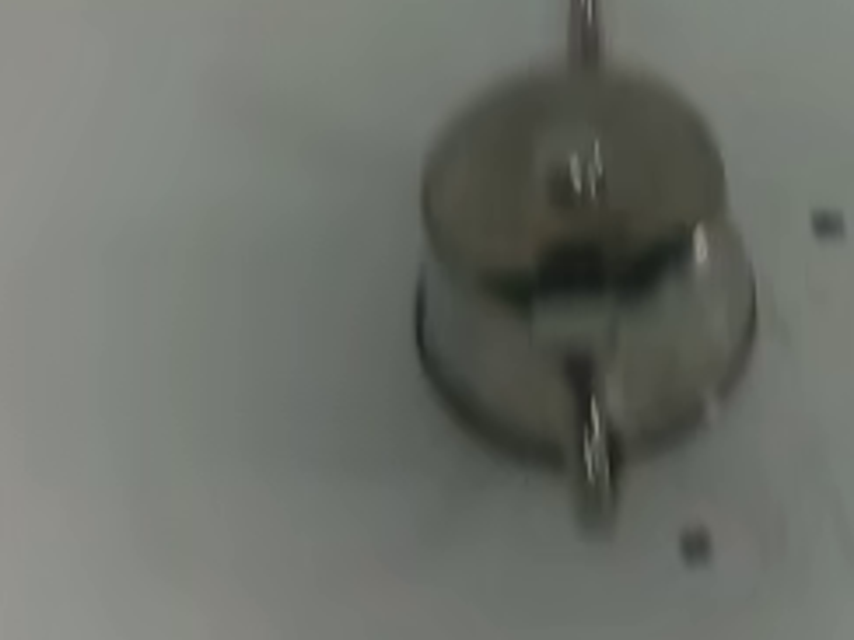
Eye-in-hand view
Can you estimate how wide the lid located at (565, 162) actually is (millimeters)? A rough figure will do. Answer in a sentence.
The lid located at (565, 162) measures 71 millimetres across.
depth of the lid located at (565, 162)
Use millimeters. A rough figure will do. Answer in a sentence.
The z-distance from the camera to the lid located at (565, 162) is 504 millimetres.
